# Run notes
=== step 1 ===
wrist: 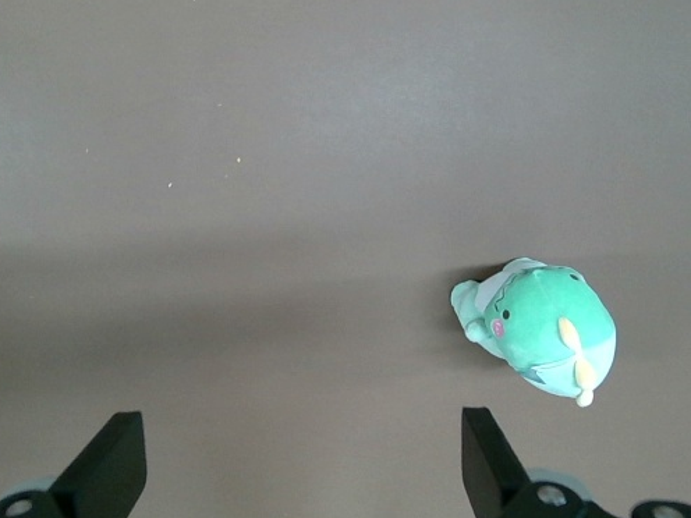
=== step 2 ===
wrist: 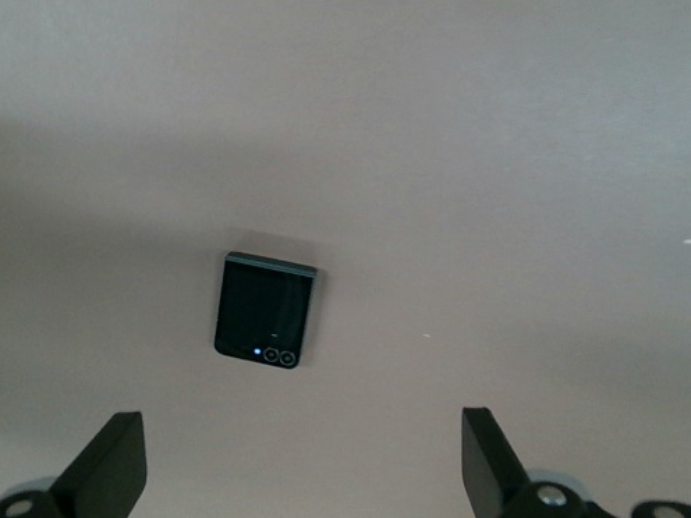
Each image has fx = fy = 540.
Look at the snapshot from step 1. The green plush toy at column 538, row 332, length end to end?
I'd put the green plush toy at column 538, row 332 at 14.7cm.
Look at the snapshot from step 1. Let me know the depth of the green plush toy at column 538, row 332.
Close to 43.8cm.
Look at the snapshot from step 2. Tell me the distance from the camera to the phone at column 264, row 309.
Roughly 42.4cm.
